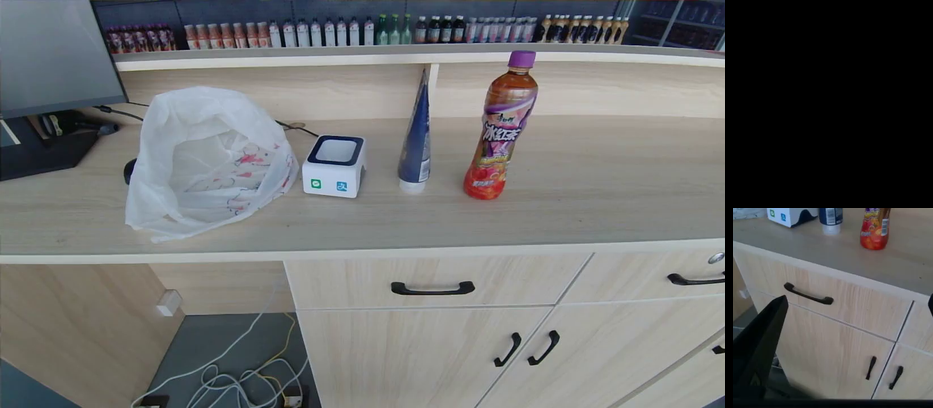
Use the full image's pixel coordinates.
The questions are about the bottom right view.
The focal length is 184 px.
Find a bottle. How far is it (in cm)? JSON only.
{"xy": [873, 228], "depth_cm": 38.4}
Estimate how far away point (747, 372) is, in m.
0.072
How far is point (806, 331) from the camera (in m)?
0.583
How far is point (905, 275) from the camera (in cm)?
37.0
